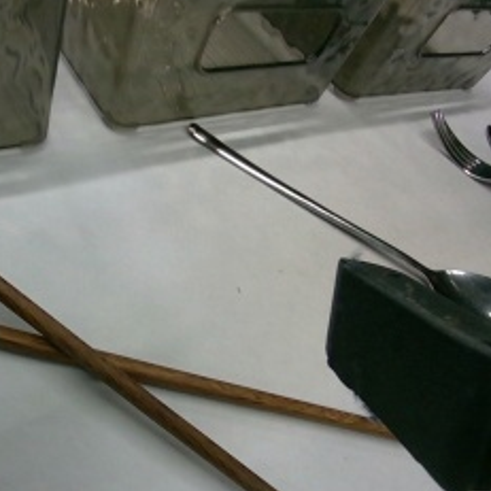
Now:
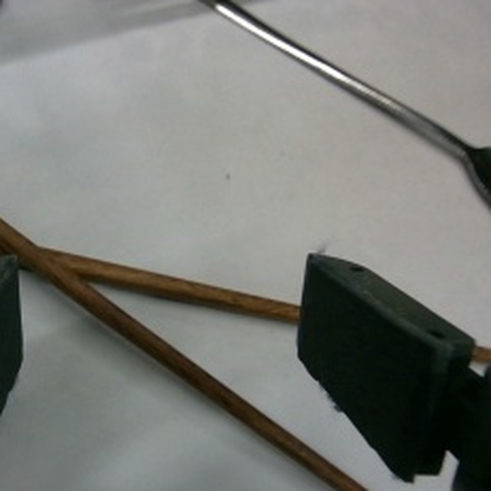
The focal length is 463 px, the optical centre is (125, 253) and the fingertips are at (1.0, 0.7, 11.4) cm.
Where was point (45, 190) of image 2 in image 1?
[89, 297]
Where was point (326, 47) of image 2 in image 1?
[305, 186]
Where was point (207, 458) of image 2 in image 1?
out of view
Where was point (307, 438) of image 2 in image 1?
out of view
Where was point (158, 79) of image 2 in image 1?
[175, 207]
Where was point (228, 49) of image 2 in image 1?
[229, 185]
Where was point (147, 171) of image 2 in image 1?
[173, 283]
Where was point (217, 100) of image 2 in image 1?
[225, 226]
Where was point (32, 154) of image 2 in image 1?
[76, 265]
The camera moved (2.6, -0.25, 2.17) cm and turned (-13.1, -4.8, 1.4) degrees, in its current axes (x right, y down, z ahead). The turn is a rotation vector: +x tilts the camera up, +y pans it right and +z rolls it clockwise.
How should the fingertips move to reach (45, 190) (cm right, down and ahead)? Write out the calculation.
Same point in image 1: (89, 297)
Lens distortion: small
Without the rotation = (89, 297) rotated by (13.1, 4.8, -1.4) degrees = (128, 191)
Shift in x = 128 - 45 = 83 px
Pixels from centre = 128 - 125 = 3 px
Depth = (focal length * move right - pixels from centre * move ahead) / shift = (463 * 2.6 - 3 * 2.17) / 83 = (1203.8 - 6.51) / 83 = 1197.29 / 83 = 14.4 cm
Right of the camera = (x - centre x) * depth / focal length = (45 - 125) * 14.4 / 463 = -2.5 cm
Down from the camera = (y - centre y) * depth / focal length = (190 - 253) * 14.4 / 463 = -2.0 cm
Offset = (right, down, depth) - fingertips = (-2.5, -2.0, 14.4) - (1.0, 0.7, 11.4) = (-3.5, -2.7, 3.0) cm
Would the fingertips close on that exact spot? no
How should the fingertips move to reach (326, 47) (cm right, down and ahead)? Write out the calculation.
Same point in image 1: (305, 186)
Lens distortion: small
Without the rotation = (305, 186) rotated by (13.1, 4.8, -1.4) degrees = (362, 62)
Shift in x = 362 - 326 = 36 px
Pixels from centre = 362 - 125 = 237 px
Depth = (focal length * move right - pixels from centre * move ahead) / shift = (463 * 2.6 - 237 * 2.17) / 36 = (1203.8 - 514.29) / 36 = 689.51 / 36 = 19.2 cm
Right of the camera = (x - centre x) * depth / focal length = (326 - 125) * 19.2 / 463 = 8.3 cm
Down from the camera = (y - centre y) * depth / focal length = (47 - 253) * 19.2 / 463 = -8.5 cm
Offset = (right, down, depth) - fingertips = (8.3, -8.5, 19.2) - (1.0, 0.7, 11.4) = (7.3, -9.2, 7.8) cm
Would the fingertips close on that exact spot? no
